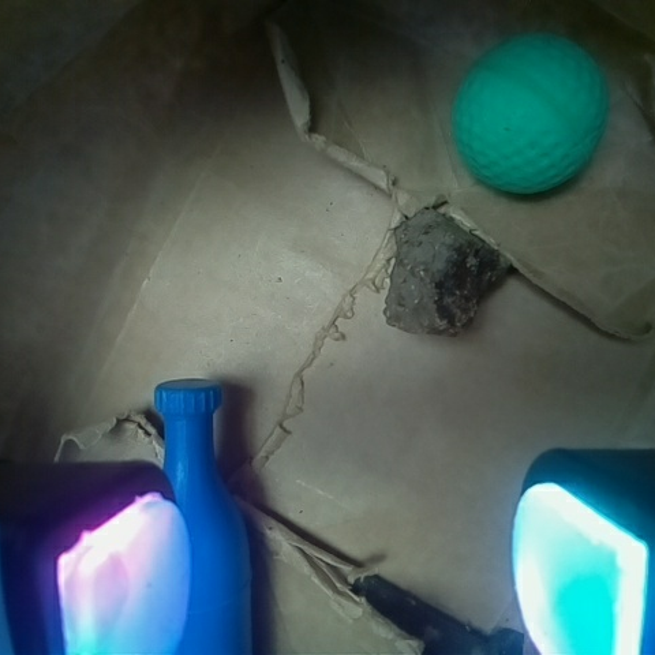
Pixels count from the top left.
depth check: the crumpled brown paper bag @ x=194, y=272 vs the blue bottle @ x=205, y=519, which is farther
crumpled brown paper bag
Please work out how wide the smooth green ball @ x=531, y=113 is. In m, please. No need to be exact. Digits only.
0.04
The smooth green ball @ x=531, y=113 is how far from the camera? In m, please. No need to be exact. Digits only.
0.11
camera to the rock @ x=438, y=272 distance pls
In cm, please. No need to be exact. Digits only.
11
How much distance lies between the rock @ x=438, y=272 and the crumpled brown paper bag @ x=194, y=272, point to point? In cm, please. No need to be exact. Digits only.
8
